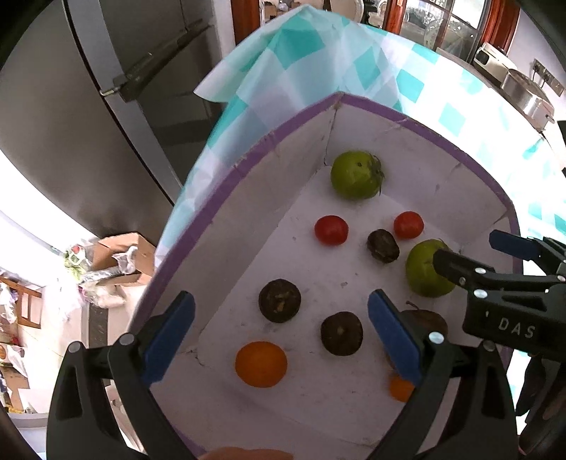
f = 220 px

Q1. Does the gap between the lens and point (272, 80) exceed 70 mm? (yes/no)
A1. yes

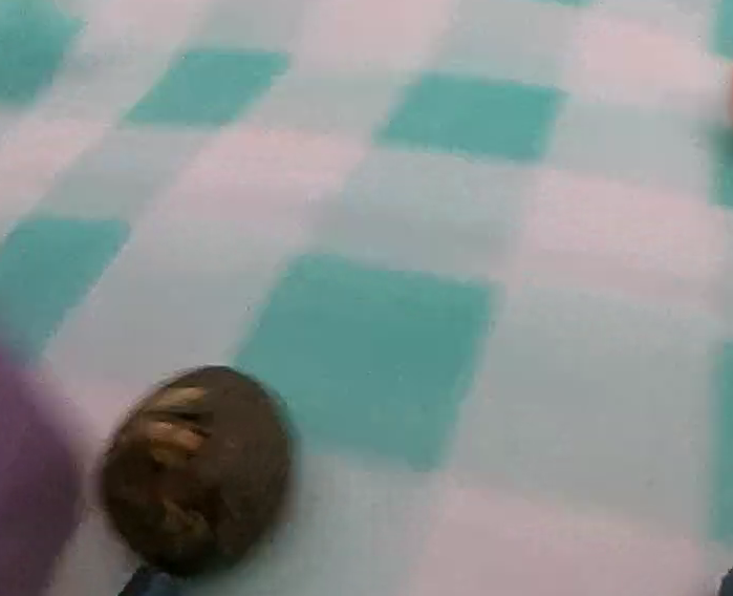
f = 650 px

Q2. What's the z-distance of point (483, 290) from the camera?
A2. Approximately 165 mm.

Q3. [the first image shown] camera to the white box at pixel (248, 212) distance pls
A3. Maybe 181 mm.

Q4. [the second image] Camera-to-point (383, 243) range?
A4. It's 180 mm away.

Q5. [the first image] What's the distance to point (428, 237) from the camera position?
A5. The depth is 246 mm.

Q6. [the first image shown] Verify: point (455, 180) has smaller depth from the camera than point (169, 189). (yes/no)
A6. yes

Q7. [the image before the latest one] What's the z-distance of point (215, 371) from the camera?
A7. About 186 mm from the camera.

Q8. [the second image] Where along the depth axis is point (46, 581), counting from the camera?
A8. Estimated at 113 mm.

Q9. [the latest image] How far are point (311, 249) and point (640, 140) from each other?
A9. Around 122 mm.

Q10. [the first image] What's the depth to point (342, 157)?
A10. The camera is 231 mm from point (342, 157).

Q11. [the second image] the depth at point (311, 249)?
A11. Looks like 182 mm.

